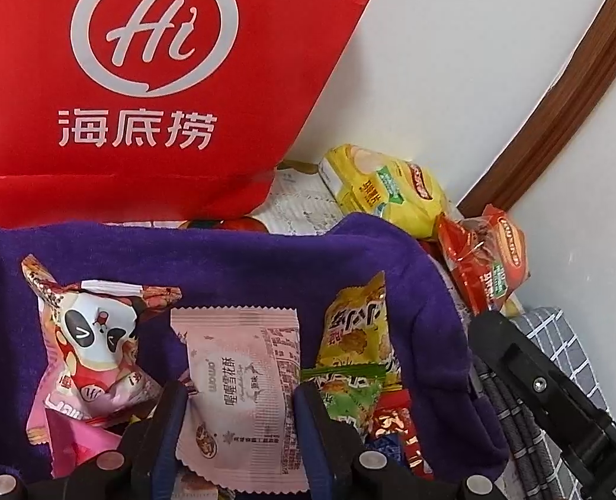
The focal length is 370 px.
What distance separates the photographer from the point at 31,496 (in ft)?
0.16

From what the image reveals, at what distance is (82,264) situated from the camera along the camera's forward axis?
18.5 cm

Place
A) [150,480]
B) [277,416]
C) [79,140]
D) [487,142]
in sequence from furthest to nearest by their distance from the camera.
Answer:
[487,142] → [79,140] → [277,416] → [150,480]

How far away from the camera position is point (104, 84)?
6.19 inches

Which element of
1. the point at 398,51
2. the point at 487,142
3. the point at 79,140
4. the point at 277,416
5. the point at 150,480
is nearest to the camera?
the point at 150,480

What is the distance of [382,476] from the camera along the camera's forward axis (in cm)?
6.8

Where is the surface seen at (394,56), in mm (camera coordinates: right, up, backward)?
(101, 209, -348)

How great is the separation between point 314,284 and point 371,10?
0.877 ft

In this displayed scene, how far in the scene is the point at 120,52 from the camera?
14.8 centimetres

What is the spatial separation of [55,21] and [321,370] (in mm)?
235

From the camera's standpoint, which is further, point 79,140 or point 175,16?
point 79,140

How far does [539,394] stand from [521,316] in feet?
1.07

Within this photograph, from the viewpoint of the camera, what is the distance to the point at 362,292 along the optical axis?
0.23 meters

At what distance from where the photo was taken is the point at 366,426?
187 millimetres

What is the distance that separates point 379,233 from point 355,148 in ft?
0.38

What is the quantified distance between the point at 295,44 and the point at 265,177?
110mm

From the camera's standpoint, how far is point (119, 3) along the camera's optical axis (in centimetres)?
12.7

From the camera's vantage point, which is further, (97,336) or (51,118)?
(51,118)

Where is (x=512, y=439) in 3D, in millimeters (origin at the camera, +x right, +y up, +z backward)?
(200, -163, -267)

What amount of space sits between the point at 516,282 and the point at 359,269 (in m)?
0.26

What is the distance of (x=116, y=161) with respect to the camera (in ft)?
0.66

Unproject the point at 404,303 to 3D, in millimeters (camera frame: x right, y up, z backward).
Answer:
(82, -42, -297)

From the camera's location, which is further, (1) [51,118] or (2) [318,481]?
(1) [51,118]
